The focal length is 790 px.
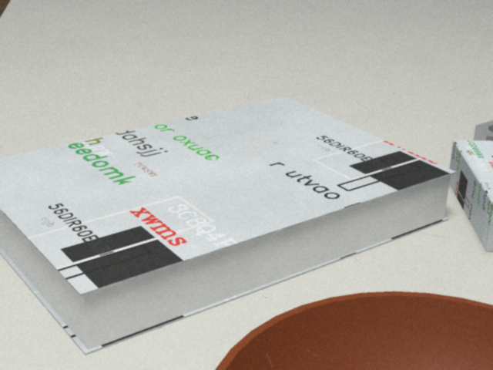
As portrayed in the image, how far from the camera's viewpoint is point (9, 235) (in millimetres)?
374

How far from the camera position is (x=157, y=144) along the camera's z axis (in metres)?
0.445

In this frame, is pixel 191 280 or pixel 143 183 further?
pixel 143 183

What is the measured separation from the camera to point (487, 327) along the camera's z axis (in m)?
0.285

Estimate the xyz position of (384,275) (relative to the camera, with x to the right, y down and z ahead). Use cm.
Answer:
(6.6, 4.3, 37.7)

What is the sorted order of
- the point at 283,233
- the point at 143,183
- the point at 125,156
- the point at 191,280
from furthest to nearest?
the point at 125,156
the point at 143,183
the point at 283,233
the point at 191,280

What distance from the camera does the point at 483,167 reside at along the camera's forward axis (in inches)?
16.87

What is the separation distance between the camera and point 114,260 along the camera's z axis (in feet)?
1.075

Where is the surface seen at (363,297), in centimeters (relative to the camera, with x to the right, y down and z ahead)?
(4.3, 4.1, 29.0)

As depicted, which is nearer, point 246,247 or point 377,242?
point 246,247

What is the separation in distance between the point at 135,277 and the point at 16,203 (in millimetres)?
90

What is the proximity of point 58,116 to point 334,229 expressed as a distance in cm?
26.5

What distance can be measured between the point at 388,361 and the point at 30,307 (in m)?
0.158

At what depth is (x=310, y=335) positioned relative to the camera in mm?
282

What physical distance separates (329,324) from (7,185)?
19.0 cm

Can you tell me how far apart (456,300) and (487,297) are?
81 millimetres

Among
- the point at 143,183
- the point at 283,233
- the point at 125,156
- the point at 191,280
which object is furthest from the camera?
the point at 125,156

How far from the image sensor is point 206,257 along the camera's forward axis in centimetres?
33.8

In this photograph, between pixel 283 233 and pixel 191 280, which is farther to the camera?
pixel 283 233

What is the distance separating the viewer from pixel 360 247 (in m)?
0.398

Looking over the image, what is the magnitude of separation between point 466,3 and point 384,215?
2.070 ft

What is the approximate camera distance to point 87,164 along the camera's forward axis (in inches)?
16.43

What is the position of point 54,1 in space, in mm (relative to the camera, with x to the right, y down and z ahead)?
(-222, -211, 910)
